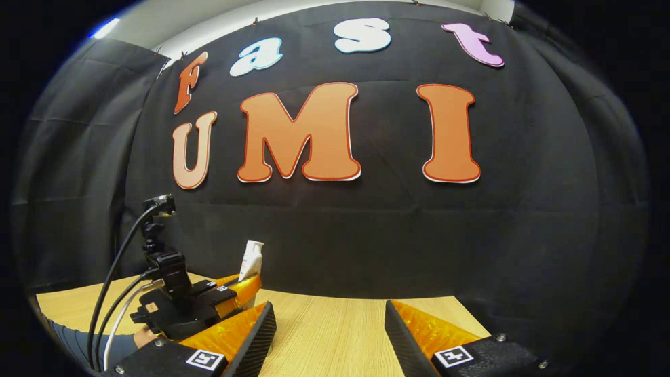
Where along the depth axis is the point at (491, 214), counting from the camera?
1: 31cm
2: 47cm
2
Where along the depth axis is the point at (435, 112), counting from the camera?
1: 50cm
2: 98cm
1
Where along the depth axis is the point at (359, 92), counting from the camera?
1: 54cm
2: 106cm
1
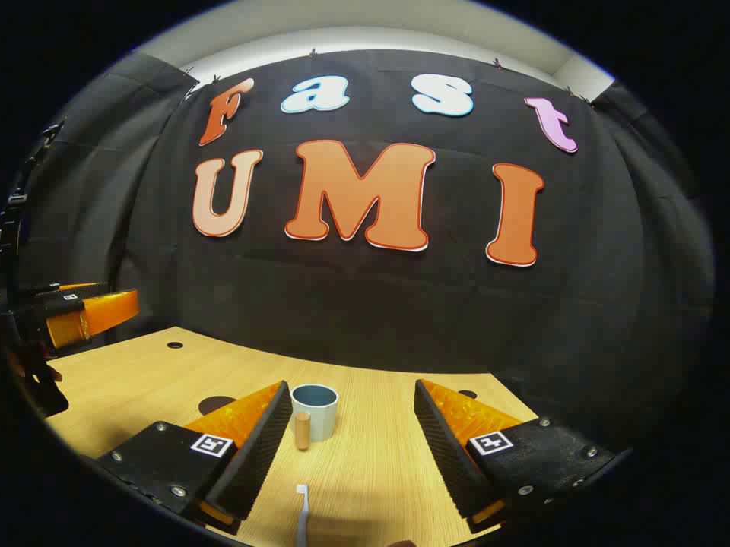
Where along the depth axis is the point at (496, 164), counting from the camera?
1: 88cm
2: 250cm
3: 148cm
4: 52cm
4
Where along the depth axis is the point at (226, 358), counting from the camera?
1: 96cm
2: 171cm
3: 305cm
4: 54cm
4
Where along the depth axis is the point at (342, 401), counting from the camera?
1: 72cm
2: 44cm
2
